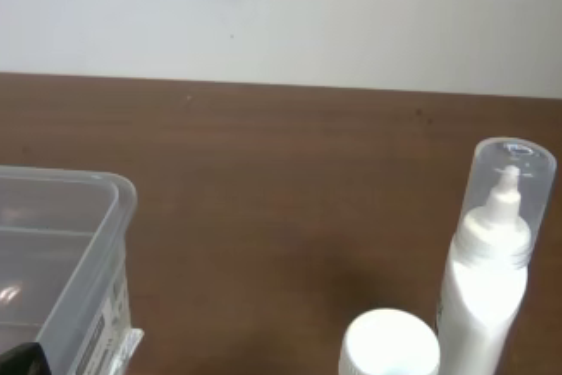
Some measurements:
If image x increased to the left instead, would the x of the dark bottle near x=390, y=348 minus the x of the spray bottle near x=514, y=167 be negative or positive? positive
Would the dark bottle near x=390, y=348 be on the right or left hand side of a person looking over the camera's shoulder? right
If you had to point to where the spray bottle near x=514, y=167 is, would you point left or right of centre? right
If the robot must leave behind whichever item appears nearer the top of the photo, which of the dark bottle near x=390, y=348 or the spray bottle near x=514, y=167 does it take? the dark bottle
